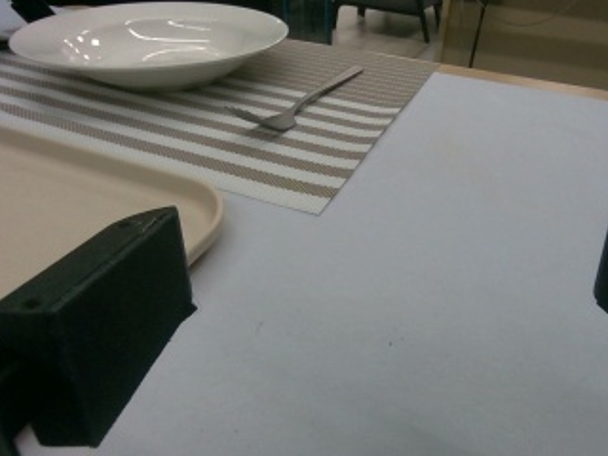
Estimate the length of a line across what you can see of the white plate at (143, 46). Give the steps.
Actual size ≈ 18.7 cm
Edge pixels: (10, 46), (270, 46)
Apparent size = 270 - 10 = 260 px
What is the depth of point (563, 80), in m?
1.364
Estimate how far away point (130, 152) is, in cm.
25.6
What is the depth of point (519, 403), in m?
0.138
